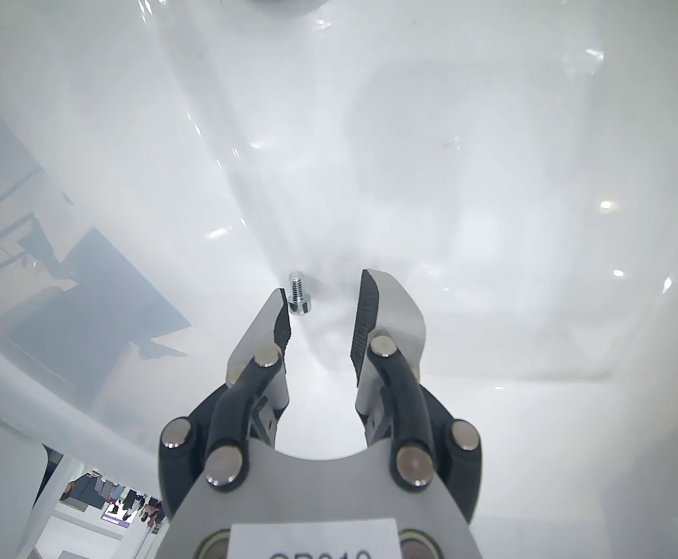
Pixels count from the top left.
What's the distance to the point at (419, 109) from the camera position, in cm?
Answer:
Around 8.4 centimetres.
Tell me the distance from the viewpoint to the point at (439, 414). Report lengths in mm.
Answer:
The camera is 73 millimetres from the point at (439, 414).
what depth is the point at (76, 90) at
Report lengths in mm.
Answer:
It's 107 millimetres away.
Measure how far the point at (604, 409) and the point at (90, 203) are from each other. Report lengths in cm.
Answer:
About 36.9 centimetres.
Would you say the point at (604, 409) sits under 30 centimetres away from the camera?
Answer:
Yes
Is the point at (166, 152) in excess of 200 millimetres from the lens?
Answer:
No
